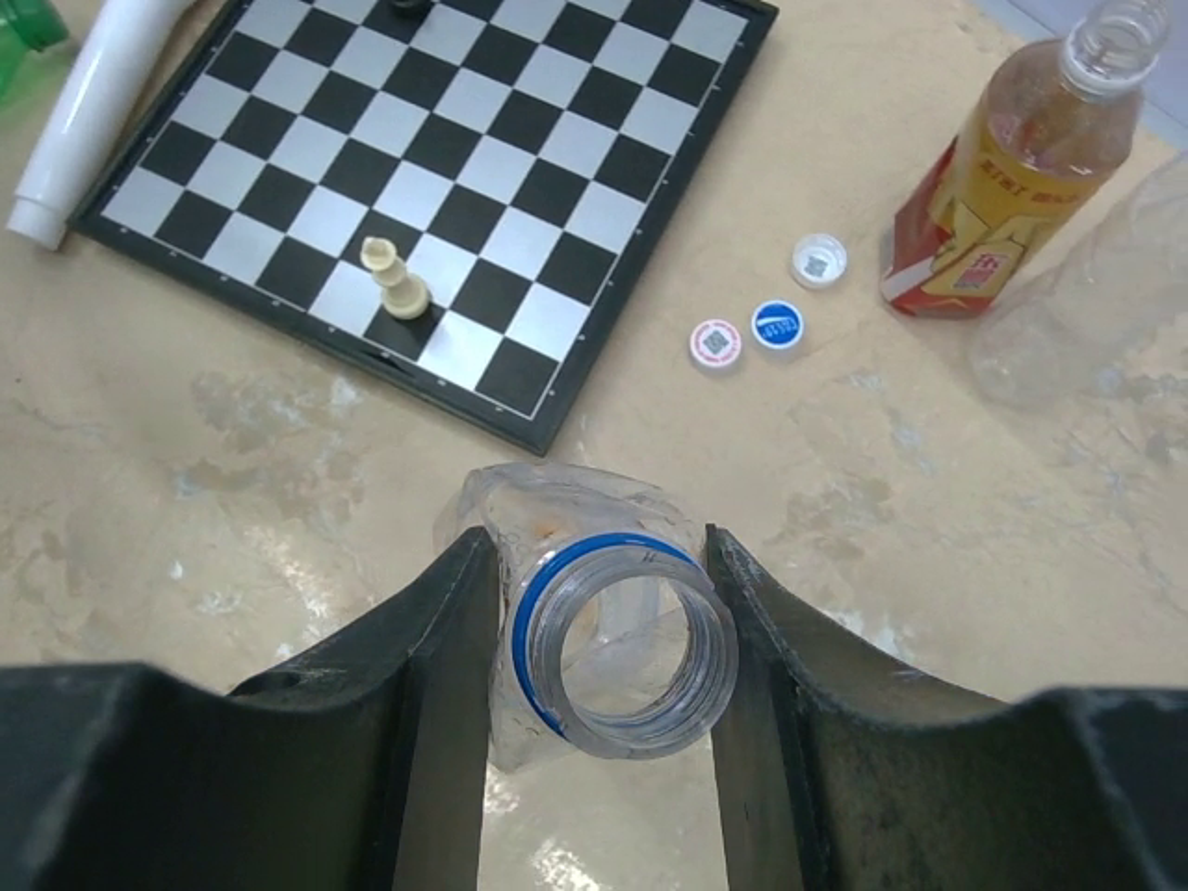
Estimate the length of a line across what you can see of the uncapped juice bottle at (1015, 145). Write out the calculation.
True span ≈ 5.8 cm
Opposite edges: (972, 115), (1089, 196)
Apparent span = sqrt((1089 - 972)^2 + (196 - 115)^2) = 142 px
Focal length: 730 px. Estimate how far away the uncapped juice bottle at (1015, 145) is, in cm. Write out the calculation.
Distance from the camera = focal length * true span / apparent span = 730 * 5.8 / 142 = 29.8 cm
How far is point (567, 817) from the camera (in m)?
0.363
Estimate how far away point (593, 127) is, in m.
0.427
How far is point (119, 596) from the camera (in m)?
0.392
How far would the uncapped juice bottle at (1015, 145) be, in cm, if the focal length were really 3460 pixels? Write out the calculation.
Distance from the camera = focal length * true span / apparent span = 3460 * 5.8 / 142 = 141.3 cm
